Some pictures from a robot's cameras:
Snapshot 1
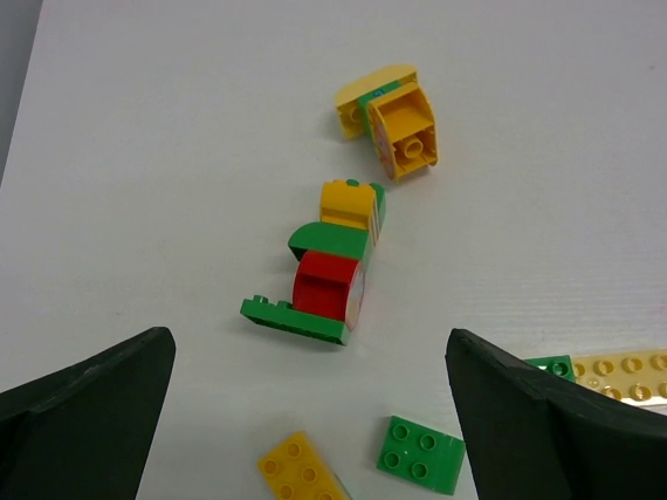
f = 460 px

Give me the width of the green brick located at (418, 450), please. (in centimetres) 3.2 centimeters
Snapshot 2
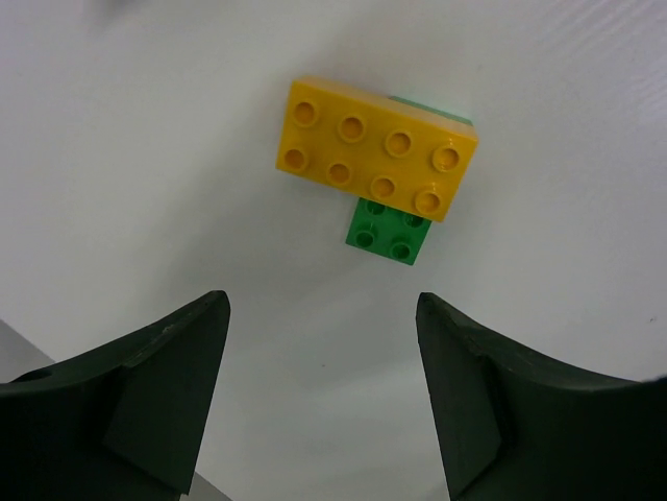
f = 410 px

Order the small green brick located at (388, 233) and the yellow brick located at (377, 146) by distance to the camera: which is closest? The yellow brick
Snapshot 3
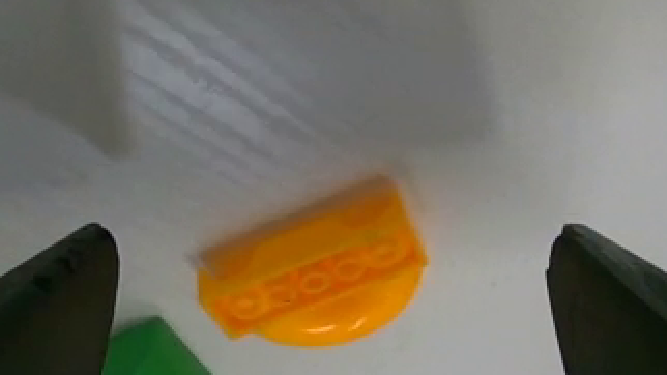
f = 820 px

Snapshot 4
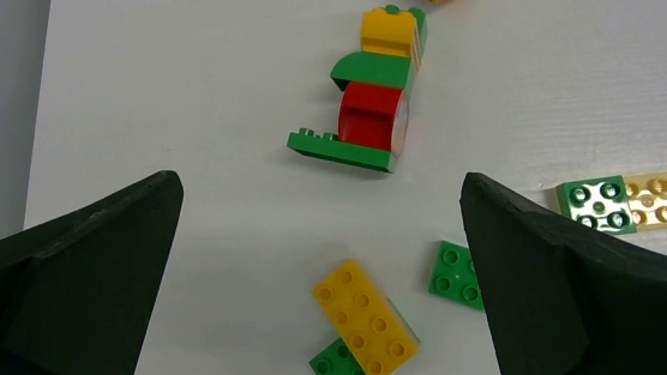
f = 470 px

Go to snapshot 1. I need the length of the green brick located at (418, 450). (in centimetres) 4.7 centimeters
